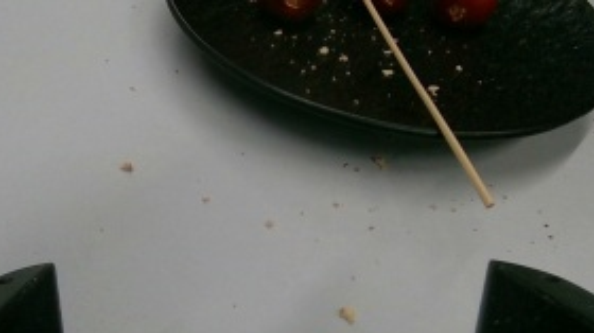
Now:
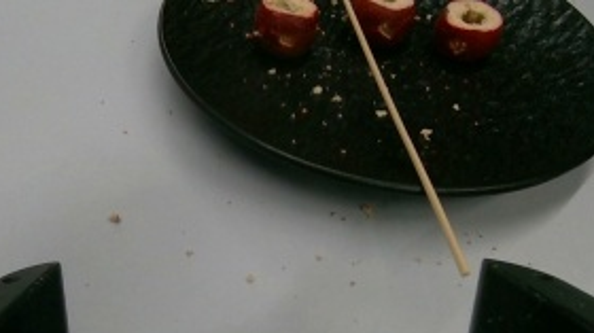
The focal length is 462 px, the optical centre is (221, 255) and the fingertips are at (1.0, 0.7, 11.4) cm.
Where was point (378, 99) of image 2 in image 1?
[384, 60]
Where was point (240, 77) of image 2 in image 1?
[248, 36]
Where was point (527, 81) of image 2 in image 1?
[524, 46]
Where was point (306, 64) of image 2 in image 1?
[311, 28]
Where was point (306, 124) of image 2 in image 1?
[317, 78]
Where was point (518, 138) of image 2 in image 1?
[522, 94]
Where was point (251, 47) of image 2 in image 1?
[256, 13]
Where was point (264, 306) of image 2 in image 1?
[285, 249]
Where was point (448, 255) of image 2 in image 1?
[464, 199]
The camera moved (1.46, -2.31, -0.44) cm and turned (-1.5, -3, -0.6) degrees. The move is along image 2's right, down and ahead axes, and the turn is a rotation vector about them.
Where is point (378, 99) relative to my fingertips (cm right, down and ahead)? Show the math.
Match in image 1: (384, 60)
Lens distortion: small
With the camera's turn undone = (384, 60) rotated by (1.5, 3, 0.6) degrees = (416, 43)
Parallax in y = 43 - 99 = -56 px
Pixels from centre = 43 - 255 = -212 px
Depth = (focal length · move down - pixels from centre · move ahead) / parallax = (462 · (-2.31) - (-212) · (-0.44)) / (-56) = (-1067.22 - 93.28) / (-56) = -1160.5 / (-56) = 20.7 cm
Right of the camera = (x - centre x) · depth / focal length = (378 - 221) · 20.7 / 462 = 7.0 cm
Down from the camera = (y - centre y) · depth / focal length = (99 - 255) · 20.7 / 462 = -7.0 cm
From the fingertips = (right, down, depth) - fingertips = (7.0, -7.0, 20.7) - (1.0, 0.7, 11.4) = (6.0, -7.7, 9.3) cm
If I closed now, would that point be between the fingertips? no
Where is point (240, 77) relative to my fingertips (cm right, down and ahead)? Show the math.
Match in image 1: (248, 36)
Lens distortion: small
With the camera's turn undone = (248, 36) rotated by (1.5, 3, 0.6) degrees = (275, 20)
Parallax in y = 20 - 77 = -57 px
Pixels from centre = 20 - 255 = -235 px
Depth = (focal length · move down - pixels from centre · move ahead) / parallax = (462 · (-2.31) - (-235) · (-0.44)) / (-57) = (-1067.22 - 103.4) / (-57) = -1170.62 / (-57) = 20.5 cm
Right of the camera = (x - centre x) · depth / focal length = (240 - 221) · 20.5 / 462 = 0.8 cm
Down from the camera = (y - centre y) · depth / focal length = (77 - 255) · 20.5 / 462 = -7.9 cm
From the fingertips = (right, down, depth) - fingertips = (0.8, -7.9, 20.5) - (1.0, 0.7, 11.4) = (-0.2, -8.6, 9.1) cm
If I closed now, would that point be between the fingertips? no
